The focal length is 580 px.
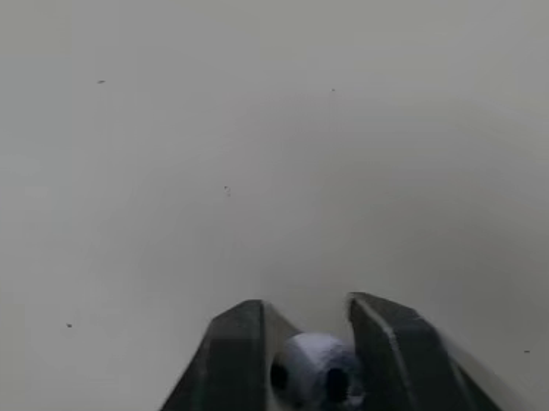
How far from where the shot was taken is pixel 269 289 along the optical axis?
4.22 inches

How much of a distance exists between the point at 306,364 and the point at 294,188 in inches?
1.48

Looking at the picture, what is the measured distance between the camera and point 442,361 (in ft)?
0.244

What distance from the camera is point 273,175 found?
0.368ft

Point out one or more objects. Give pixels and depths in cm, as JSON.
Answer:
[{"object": "small white earbud", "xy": [317, 377], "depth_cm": 8.4}]

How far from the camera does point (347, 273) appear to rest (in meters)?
0.106

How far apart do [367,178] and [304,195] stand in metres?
0.012

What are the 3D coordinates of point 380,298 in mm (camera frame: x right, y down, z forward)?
(19, 17, 102)

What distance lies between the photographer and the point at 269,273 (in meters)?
0.108

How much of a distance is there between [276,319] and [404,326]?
3.0 cm

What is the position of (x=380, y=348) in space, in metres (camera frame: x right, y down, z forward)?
(0.015, 0.021, 0.081)

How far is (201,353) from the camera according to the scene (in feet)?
0.253

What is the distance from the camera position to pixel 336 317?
0.104m

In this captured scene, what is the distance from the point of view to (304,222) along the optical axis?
4.30 inches
